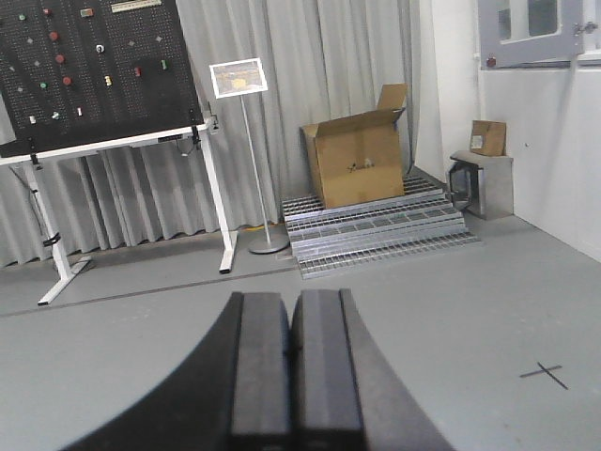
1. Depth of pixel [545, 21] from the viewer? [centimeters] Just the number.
194.2
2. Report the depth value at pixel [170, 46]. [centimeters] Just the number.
236.5
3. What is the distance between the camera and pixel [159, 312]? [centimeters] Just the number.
231.0
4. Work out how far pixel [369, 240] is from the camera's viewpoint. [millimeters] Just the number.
2573
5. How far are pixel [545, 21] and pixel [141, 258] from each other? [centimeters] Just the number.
260.2
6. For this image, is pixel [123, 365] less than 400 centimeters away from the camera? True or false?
True
